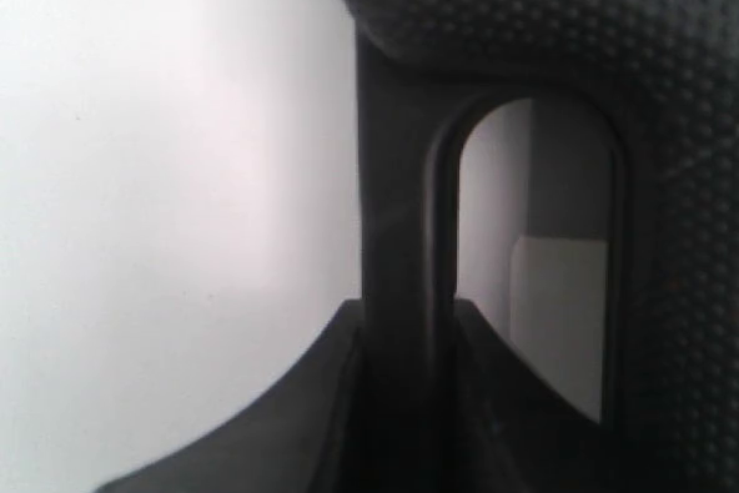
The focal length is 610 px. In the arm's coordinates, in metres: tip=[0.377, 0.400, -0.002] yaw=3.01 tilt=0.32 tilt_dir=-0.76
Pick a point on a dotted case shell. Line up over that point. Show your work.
Dotted case shell: pixel (699, 80)
Going straight down, the gripper lands at: (406, 377)
Gap right in the image ≈ 0.039 m
Gap up in the image ≈ 0.057 m
Image right, in the arm's axes = (cos(yaw), sin(yaw)) = (cos(3.01), sin(3.01)) = (-0.991, 0.131)
Image up, in the arm's axes = (-sin(yaw), cos(yaw)) = (-0.131, -0.991)
Move = gap right × image right + gap up × image up = 0.039 × (-0.991, 0.131) + 0.057 × (-0.131, -0.991) = (-0.046, -0.051) m
Goal = tip + move = (0.377, 0.400) + (-0.046, -0.051) = (0.331, 0.349) m
Length of the move = √((-0.046)² + (-0.051)²) = 0.069 m
Lined up to begin with (within 0.02 m)? 0.069 ≥ 0.02, so no
